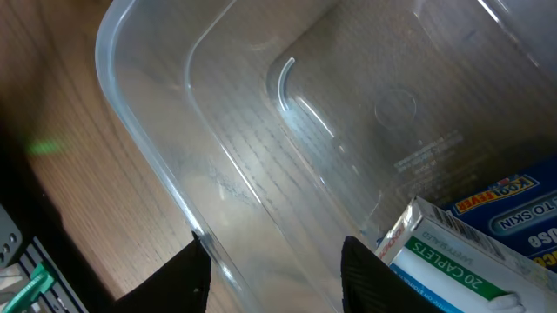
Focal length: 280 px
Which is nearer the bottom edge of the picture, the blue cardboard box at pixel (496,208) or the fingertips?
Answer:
the fingertips
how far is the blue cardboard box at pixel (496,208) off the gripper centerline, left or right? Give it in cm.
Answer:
9.3 centimetres to the right
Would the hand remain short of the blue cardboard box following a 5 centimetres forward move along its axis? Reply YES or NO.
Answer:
NO
